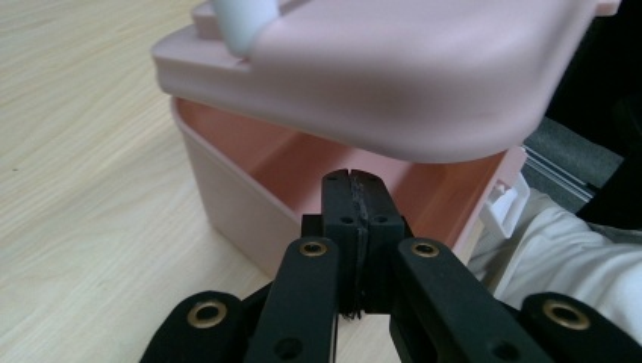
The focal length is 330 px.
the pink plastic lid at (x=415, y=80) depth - 73 mm
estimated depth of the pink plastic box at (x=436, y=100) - 74 mm
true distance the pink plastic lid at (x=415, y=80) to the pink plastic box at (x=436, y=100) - 7 mm
